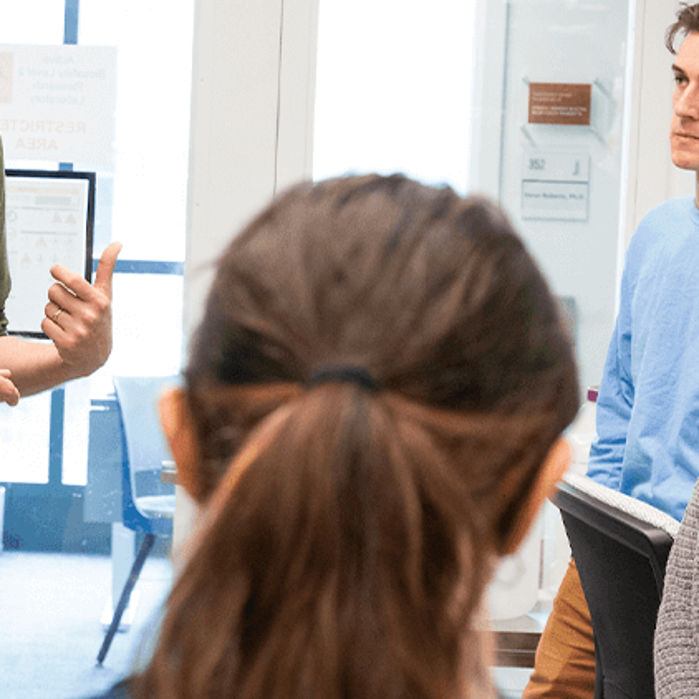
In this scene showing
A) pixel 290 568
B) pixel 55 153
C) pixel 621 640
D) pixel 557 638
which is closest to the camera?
pixel 290 568

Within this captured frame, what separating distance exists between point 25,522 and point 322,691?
275cm

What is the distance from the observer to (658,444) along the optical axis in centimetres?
238

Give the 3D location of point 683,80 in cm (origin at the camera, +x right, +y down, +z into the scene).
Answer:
(63, -51, 256)

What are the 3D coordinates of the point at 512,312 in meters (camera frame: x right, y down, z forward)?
(0.07, -0.02, 0.61)

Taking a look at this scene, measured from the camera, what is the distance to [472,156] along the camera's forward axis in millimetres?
3212

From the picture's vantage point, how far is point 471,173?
3213mm

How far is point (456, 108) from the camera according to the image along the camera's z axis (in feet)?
10.5

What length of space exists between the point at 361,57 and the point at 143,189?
0.61m

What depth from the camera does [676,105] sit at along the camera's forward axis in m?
2.52

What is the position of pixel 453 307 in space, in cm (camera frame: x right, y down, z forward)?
(4, -2, 58)

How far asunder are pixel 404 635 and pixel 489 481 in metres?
0.08

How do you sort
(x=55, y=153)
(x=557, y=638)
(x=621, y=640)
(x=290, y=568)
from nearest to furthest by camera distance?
(x=290, y=568), (x=621, y=640), (x=557, y=638), (x=55, y=153)

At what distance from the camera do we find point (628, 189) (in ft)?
10.6

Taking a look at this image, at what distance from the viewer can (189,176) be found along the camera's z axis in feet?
10.3

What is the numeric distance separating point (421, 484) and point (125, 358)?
8.68ft

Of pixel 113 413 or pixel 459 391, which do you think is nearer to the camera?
pixel 459 391

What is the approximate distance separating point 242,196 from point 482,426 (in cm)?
262

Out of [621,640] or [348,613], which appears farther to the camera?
[621,640]

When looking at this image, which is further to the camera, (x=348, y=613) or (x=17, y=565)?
(x=17, y=565)

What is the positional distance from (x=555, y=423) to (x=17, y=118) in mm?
2651

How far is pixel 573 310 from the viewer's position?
10.6 feet

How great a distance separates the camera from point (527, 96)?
321 cm
